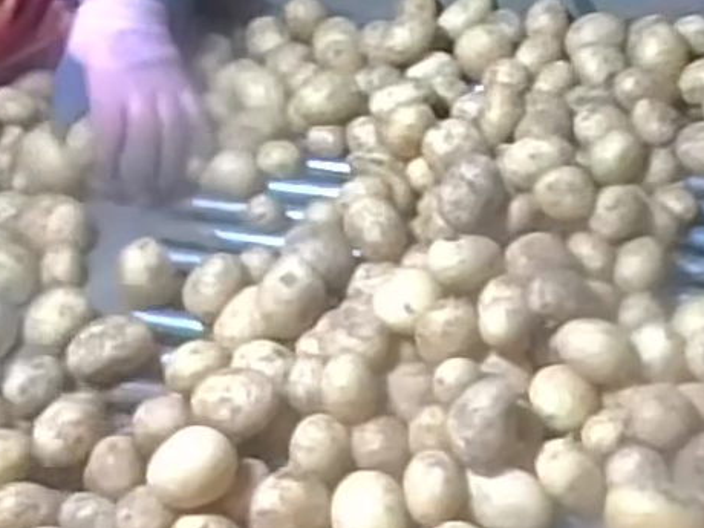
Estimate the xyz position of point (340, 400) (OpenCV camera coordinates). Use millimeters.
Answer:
(-7, 83, 606)

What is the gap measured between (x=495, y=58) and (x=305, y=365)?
1.169 ft

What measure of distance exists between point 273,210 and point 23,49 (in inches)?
11.85

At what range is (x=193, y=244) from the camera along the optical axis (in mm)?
803

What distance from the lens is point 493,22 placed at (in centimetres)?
89.8

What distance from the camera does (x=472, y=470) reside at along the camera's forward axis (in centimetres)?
57.7

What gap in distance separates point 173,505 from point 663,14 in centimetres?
59.5

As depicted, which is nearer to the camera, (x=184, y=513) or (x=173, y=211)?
(x=184, y=513)

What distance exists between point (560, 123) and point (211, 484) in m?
0.405

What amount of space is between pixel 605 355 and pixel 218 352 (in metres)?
0.255

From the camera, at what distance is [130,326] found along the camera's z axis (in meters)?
0.704

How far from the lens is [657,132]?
2.525 ft

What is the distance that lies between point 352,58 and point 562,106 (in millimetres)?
196

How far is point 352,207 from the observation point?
0.730 m

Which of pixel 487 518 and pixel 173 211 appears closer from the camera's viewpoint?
pixel 487 518

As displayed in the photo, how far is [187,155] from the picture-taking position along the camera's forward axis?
82.9 cm

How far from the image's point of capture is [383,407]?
63.3 centimetres

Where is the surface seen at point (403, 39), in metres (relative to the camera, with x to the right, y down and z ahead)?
(0.044, -0.193, 0.841)

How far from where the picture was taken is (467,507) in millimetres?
578

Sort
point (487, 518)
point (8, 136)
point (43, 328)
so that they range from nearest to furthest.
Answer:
1. point (487, 518)
2. point (43, 328)
3. point (8, 136)

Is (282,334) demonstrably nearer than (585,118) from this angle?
Yes

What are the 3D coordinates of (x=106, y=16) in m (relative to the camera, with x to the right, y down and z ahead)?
(-0.195, -0.198, 0.802)

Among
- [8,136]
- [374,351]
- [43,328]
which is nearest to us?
[374,351]
